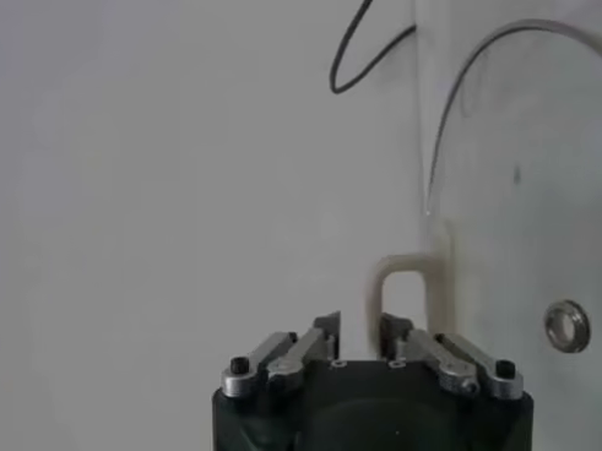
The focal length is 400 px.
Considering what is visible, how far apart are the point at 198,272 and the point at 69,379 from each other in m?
0.22

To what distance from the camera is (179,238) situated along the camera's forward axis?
0.55 meters

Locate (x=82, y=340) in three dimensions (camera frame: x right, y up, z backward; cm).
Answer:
(-28.8, -15.2, -56.1)

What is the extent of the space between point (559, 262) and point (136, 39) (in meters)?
0.56

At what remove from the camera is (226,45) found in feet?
1.78

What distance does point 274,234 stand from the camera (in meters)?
0.55

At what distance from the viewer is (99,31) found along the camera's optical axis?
1.792ft

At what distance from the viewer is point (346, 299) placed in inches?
21.48

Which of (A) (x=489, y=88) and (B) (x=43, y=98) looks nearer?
(A) (x=489, y=88)

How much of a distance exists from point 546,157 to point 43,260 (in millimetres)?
595

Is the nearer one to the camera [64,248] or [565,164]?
[565,164]

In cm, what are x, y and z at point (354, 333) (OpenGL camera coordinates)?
(7.4, -14.7, -54.4)

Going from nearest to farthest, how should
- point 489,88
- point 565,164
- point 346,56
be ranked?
point 565,164 < point 489,88 < point 346,56

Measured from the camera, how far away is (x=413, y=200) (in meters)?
0.54

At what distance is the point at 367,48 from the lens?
0.54 meters

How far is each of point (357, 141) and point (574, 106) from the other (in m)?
0.36

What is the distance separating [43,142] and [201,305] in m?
0.30

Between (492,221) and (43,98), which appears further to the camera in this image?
(43,98)

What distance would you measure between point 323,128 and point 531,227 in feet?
1.15

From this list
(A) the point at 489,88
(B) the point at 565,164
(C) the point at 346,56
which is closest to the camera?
(B) the point at 565,164

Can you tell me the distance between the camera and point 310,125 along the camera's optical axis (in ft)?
1.78

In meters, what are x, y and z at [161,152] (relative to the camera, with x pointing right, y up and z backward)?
(-0.182, 0.096, -0.549)

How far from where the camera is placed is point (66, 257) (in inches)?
22.06
